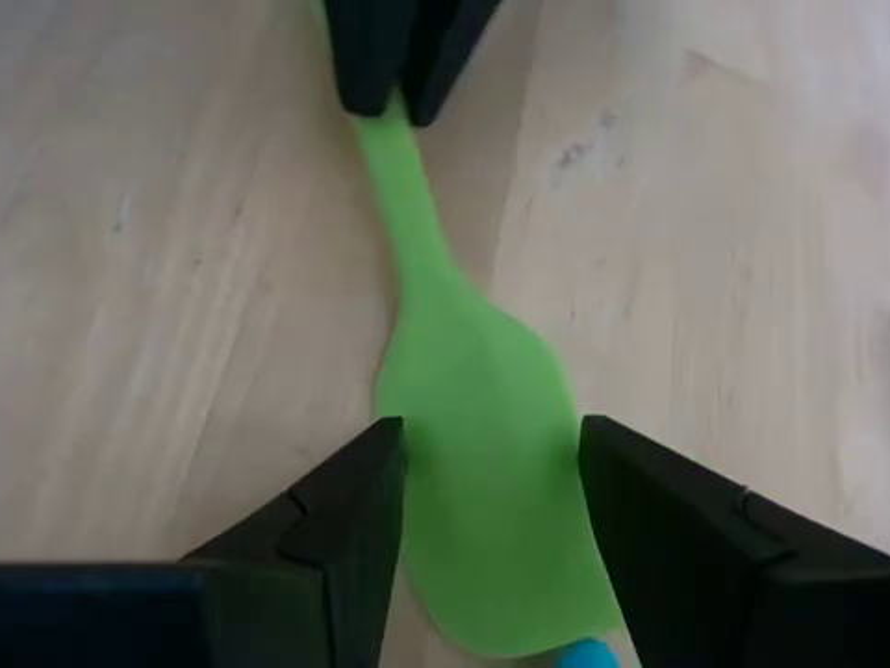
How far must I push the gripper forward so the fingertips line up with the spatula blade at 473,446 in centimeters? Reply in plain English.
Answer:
Roughly 0.5 centimetres.
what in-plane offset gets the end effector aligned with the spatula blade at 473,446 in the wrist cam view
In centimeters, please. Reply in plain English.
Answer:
Move 0.2 centimetres left and 0.4 centimetres down to align with the spatula blade at 473,446.
